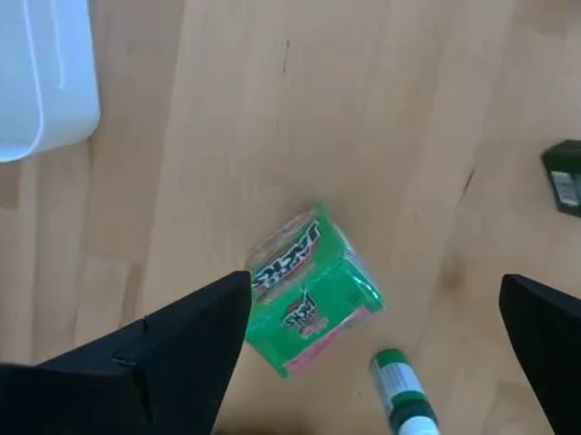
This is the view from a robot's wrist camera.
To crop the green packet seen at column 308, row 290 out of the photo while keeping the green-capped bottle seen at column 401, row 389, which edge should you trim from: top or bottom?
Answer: top
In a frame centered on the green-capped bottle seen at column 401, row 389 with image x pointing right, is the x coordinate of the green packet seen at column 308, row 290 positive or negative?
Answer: negative
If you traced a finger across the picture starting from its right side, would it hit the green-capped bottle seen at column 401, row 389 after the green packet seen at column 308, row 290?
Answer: no
